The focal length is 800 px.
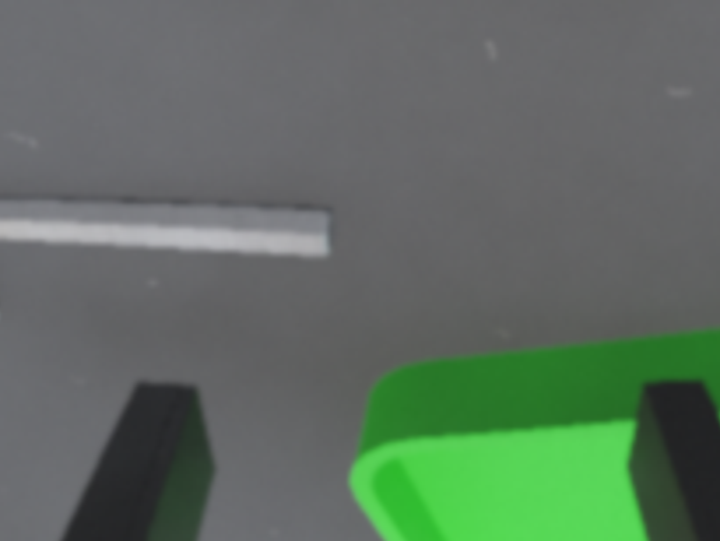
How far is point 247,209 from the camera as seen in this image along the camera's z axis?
12.0 cm

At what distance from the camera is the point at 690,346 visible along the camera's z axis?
12.3 centimetres

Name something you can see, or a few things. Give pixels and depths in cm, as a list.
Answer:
- tray (584, 493): 15.9 cm

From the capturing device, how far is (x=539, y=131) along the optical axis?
0.105 m

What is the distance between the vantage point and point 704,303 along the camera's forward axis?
0.120m

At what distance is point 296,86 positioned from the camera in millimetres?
107
